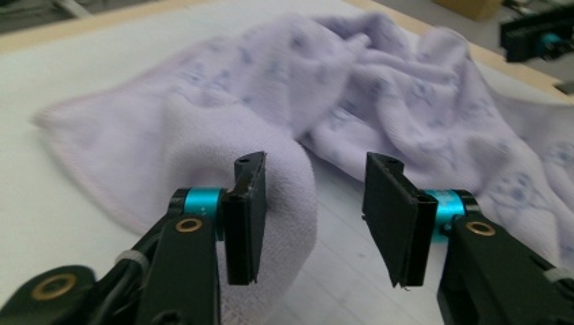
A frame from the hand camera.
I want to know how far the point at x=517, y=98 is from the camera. approx. 289 mm
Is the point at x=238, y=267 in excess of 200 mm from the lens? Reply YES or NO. NO
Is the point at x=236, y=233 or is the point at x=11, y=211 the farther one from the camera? the point at x=11, y=211
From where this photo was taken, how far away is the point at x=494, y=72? approx. 328 mm
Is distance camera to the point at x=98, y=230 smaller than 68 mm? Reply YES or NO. NO
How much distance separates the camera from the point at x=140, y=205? approx. 161 mm
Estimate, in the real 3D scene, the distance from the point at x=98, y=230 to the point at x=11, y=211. approx. 45 mm
